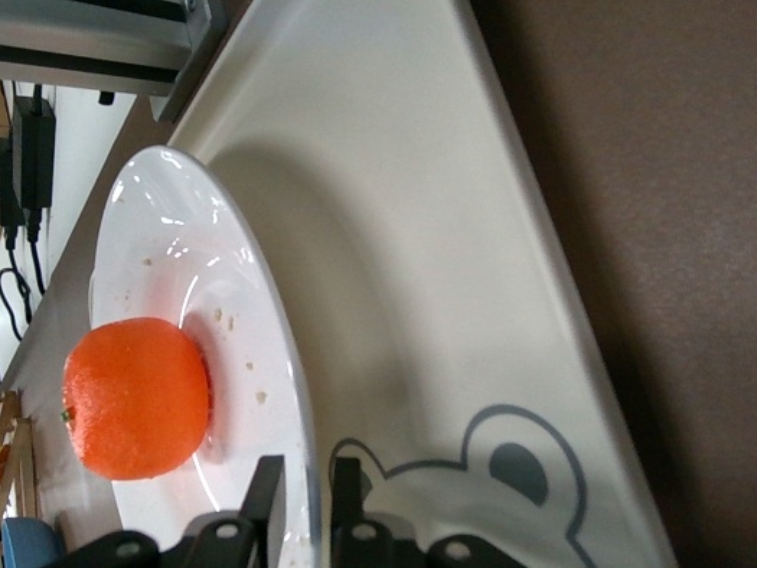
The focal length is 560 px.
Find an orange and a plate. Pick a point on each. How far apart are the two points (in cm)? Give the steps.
Orange: at (136, 384), depth ≈ 24.1 cm
Plate: at (180, 261), depth ≈ 25.1 cm
Difference across the image ≈ 5.6 cm
Depth difference = 25.1 - 24.1 = 1.0 cm
Straight-line distance = √(difference across the image² + depth difference²) = √(5.6² + 1.0²) = 5.7 cm
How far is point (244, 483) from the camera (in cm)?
24.8
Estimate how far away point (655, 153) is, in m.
0.108
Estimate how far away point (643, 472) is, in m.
0.116
